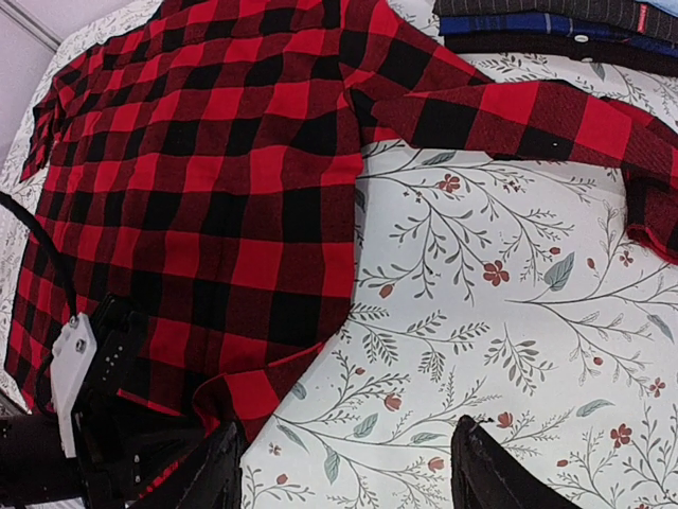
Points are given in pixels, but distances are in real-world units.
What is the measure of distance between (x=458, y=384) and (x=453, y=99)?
0.202 m

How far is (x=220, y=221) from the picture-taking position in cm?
30.0

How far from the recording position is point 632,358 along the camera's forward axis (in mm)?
197

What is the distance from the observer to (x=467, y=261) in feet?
0.809

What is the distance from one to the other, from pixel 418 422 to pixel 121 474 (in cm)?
19.2

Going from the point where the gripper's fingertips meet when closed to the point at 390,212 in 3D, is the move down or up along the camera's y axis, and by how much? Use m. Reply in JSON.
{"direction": "up", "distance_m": 0.082}

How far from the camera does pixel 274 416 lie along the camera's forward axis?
25.5 cm

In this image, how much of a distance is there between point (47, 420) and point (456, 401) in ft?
0.861

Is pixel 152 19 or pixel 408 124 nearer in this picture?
pixel 408 124

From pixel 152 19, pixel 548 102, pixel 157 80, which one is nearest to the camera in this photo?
pixel 548 102

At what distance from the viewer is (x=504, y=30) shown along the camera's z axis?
24.8 cm

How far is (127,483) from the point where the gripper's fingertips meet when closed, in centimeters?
15.4

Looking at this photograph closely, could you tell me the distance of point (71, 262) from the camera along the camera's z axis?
34.9 cm

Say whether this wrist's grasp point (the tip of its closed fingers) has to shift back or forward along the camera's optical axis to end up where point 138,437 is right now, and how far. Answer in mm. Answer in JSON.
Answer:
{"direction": "forward", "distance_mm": 78}

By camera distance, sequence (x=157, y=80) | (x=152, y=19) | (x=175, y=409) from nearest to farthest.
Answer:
(x=175, y=409)
(x=157, y=80)
(x=152, y=19)

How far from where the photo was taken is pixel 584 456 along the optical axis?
0.190 m

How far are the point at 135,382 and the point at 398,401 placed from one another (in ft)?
0.789

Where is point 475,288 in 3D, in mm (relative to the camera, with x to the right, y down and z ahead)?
(94, 26, 241)

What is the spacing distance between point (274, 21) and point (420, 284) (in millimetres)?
324

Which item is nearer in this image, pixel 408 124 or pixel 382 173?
pixel 408 124

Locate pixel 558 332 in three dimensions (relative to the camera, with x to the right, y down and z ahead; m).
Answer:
(0.153, 0.056, 0.218)

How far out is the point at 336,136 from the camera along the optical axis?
0.280 meters

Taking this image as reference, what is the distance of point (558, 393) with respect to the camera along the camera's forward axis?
208 mm

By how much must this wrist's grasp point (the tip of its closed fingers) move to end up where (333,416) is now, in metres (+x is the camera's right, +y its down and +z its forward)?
(-0.007, 0.066, 0.151)

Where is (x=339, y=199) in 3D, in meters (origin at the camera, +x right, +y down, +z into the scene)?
(-0.001, -0.039, 0.269)

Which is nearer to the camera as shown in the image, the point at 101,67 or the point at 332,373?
the point at 332,373

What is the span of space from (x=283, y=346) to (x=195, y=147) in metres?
0.211
